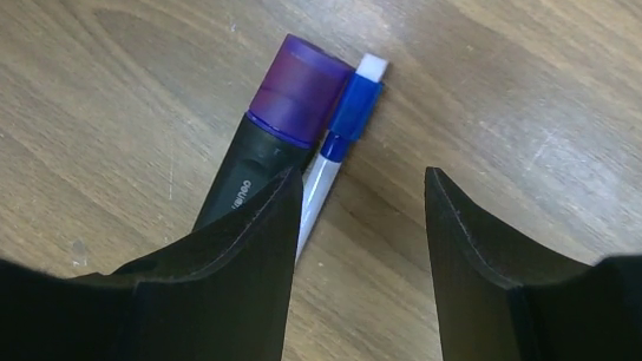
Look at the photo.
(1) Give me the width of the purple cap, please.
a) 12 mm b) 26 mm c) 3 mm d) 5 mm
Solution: b
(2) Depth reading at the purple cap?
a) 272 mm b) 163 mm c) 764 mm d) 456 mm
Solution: b
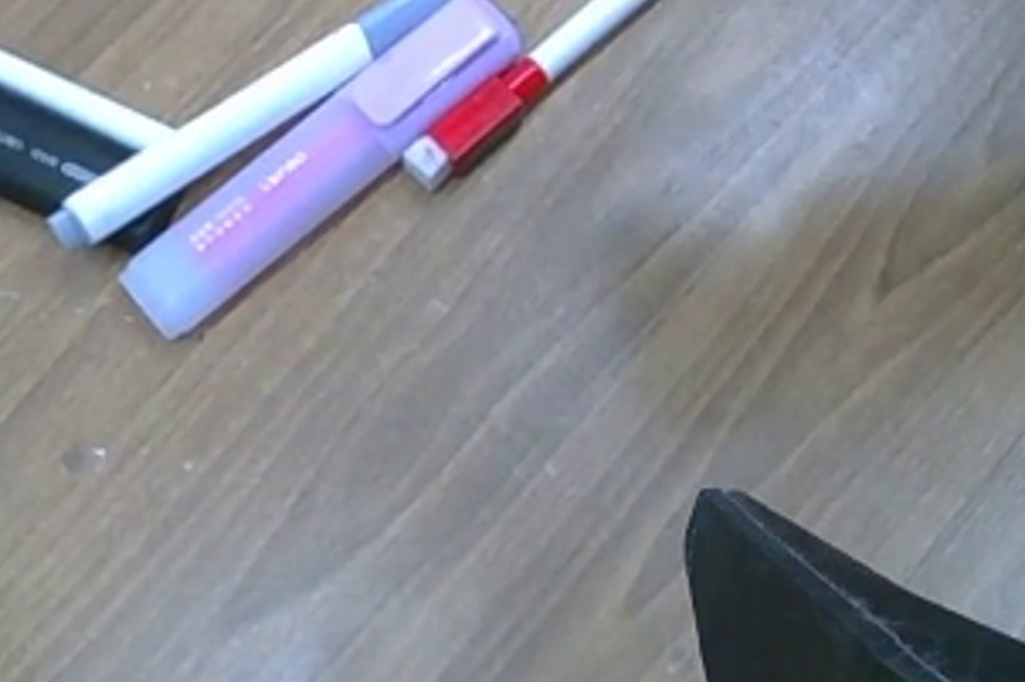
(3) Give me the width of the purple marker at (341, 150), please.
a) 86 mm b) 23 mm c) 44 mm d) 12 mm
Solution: b
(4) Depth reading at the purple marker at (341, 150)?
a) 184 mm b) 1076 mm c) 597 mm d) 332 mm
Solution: d
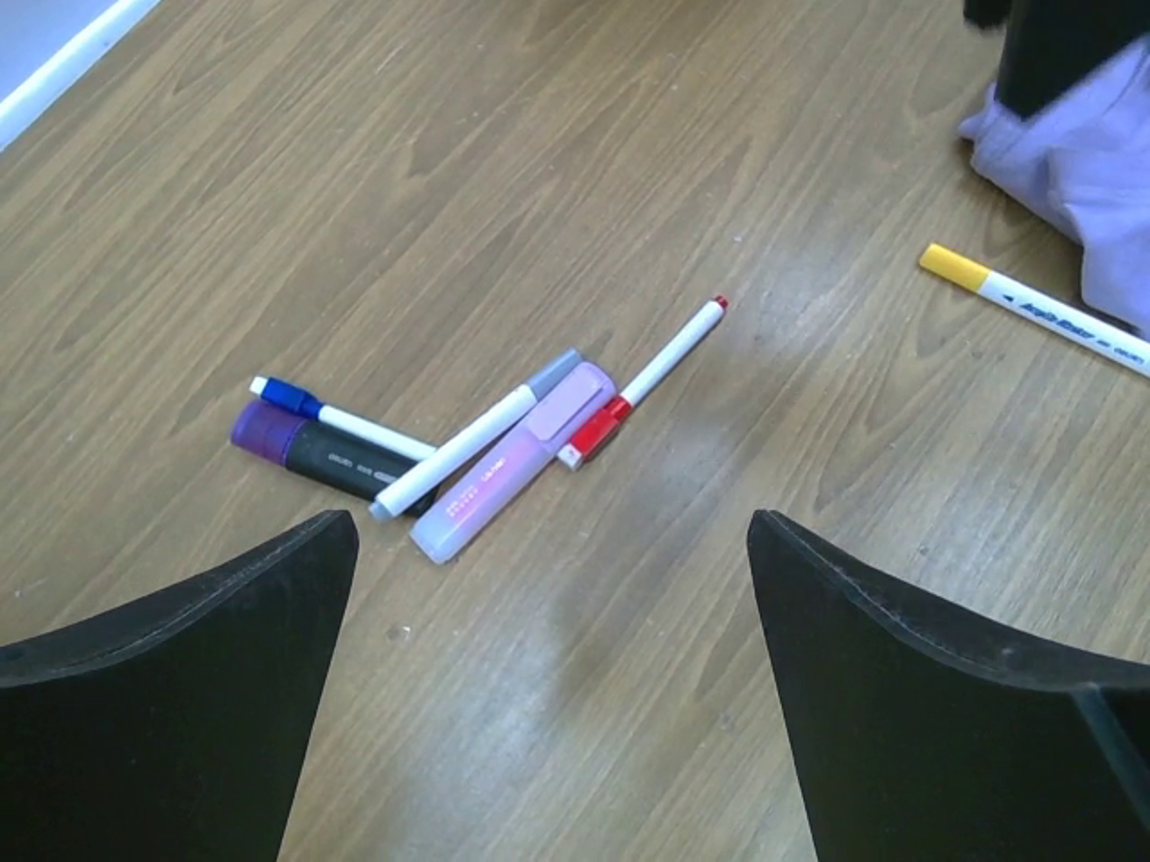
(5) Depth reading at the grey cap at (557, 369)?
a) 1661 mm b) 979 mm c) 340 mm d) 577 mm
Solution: c
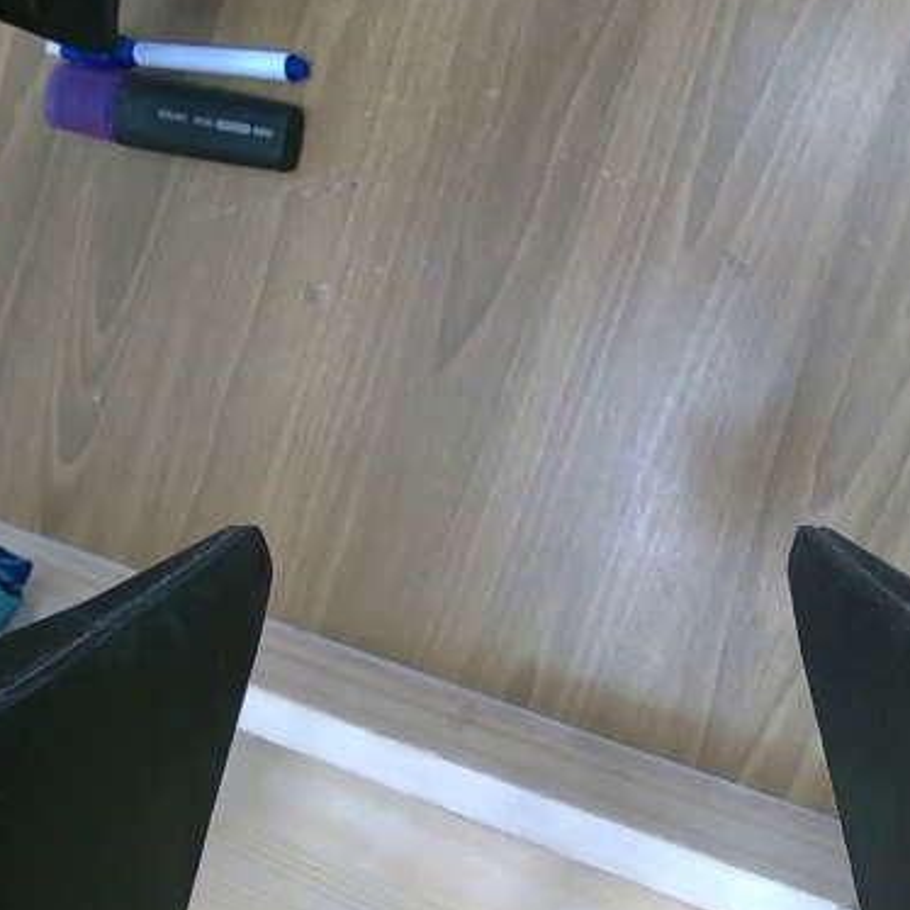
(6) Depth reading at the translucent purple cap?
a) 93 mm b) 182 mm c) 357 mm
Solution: c
